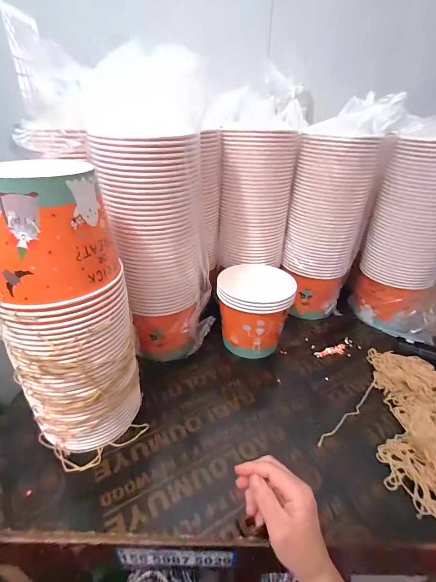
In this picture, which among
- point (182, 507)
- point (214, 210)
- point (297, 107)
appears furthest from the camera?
point (297, 107)

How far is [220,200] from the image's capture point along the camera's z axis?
656mm

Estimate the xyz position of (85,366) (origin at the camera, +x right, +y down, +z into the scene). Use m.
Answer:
(-0.171, 0.098, 0.377)

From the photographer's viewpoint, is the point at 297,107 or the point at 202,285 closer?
the point at 202,285

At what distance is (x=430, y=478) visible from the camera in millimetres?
425

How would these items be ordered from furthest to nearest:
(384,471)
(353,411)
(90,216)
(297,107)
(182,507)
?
(297,107)
(353,411)
(384,471)
(182,507)
(90,216)

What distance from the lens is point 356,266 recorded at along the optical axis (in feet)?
2.419

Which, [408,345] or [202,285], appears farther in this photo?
[408,345]

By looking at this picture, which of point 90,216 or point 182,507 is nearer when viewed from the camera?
point 90,216

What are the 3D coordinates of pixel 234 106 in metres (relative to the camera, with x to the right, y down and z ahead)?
(0.041, -0.464, 0.735)

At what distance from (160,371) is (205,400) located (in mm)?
116

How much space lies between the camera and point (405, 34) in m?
0.658

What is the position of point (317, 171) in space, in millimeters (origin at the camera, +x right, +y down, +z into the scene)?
(209, -251, 618)

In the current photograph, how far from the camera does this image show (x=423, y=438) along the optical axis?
1.555ft

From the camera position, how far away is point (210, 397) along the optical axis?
1.802 ft

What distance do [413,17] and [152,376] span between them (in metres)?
0.944

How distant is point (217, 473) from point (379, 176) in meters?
0.649

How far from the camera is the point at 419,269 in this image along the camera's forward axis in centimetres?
64.7

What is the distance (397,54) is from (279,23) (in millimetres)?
307

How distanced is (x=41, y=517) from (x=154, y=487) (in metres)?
0.147

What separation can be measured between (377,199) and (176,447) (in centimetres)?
64.6

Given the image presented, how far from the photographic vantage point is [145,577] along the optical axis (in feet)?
1.740

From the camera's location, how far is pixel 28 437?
45.7cm
